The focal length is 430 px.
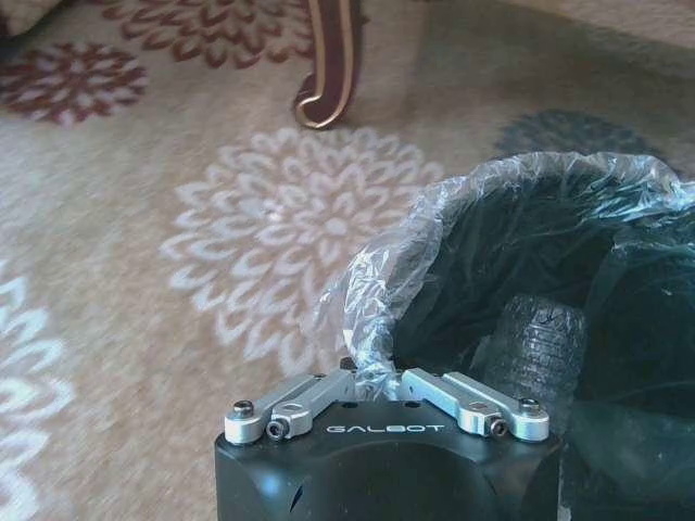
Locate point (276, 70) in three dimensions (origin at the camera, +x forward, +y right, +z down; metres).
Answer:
(0.788, -0.138, -0.366)

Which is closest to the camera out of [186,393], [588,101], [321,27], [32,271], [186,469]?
[186,469]

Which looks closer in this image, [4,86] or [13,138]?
[13,138]

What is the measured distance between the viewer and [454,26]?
0.968 metres

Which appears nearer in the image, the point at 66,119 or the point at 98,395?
the point at 98,395

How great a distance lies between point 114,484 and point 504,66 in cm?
97.4

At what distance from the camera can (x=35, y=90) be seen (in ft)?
2.208

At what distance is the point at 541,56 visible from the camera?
946 mm

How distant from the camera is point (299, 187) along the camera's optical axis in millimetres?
640

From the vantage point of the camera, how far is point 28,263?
512 mm

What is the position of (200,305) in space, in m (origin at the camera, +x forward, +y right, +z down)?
(0.514, -0.181, 0.046)

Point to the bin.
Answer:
(521, 250)

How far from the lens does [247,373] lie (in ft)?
1.567

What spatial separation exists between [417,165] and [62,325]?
21.27 inches

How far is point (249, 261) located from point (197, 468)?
250mm

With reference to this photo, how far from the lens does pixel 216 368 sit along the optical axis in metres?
0.476

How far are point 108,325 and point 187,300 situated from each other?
0.089 metres

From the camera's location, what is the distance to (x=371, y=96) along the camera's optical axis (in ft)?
2.573
